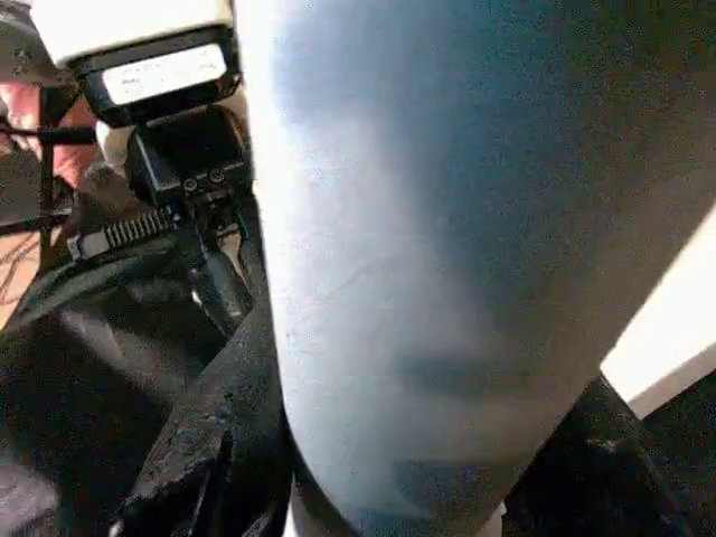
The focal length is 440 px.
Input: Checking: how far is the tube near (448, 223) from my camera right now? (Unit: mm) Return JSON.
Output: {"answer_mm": 44}
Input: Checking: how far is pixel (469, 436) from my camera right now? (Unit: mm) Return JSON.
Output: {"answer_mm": 60}
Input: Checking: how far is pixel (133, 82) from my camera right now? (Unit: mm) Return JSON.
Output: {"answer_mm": 166}
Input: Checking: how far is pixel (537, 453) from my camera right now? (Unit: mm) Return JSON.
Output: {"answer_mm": 69}
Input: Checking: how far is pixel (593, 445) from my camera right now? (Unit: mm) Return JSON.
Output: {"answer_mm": 65}
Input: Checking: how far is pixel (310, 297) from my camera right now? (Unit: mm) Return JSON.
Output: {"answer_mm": 54}
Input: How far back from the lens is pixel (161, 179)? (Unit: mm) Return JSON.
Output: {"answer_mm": 183}
